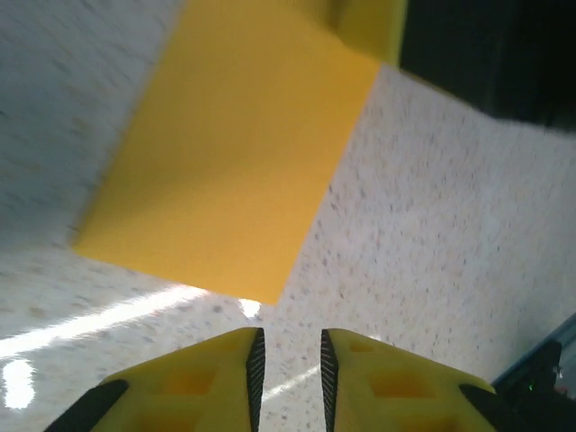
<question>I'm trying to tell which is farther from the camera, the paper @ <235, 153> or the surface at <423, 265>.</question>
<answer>The more distant is the surface at <423, 265>.</answer>
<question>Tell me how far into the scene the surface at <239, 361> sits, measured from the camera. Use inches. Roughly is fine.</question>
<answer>It's 3 in away.</answer>
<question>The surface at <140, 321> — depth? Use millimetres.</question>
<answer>Around 141 mm.</answer>
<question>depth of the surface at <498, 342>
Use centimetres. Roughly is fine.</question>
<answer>The surface at <498, 342> sits about 34 cm away.</answer>
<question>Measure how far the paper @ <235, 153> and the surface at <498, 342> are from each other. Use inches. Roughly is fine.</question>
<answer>About 13 in, straight-line.</answer>
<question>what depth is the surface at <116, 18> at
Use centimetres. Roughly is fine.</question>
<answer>Estimated at 12 cm.</answer>
